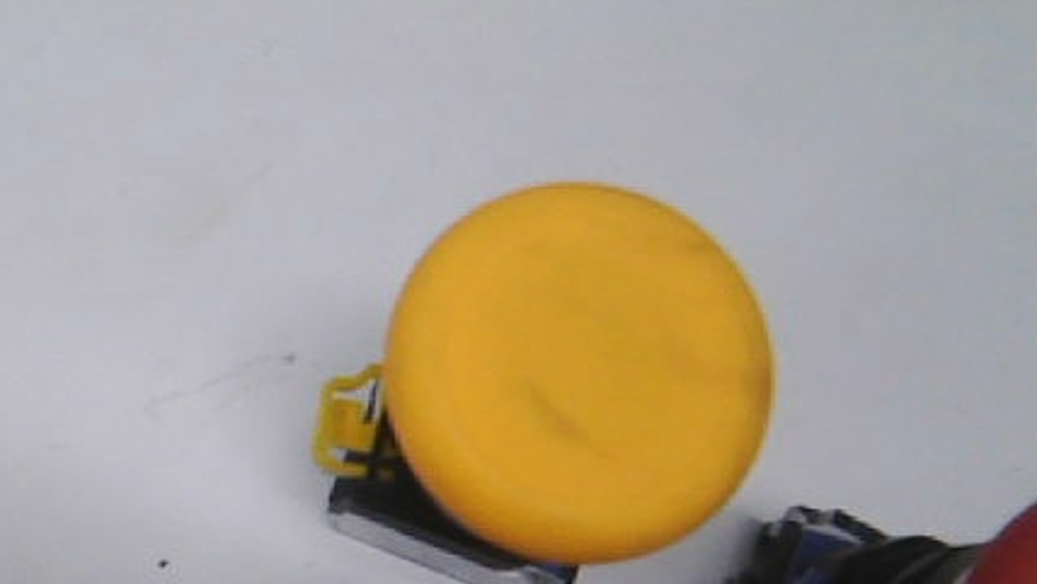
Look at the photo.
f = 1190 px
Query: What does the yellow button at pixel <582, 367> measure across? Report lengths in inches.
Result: The yellow button at pixel <582, 367> has a width of 1.5 in.
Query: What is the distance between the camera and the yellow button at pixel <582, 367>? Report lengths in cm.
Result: Looking through the camera, the yellow button at pixel <582, 367> is about 11.3 cm away.
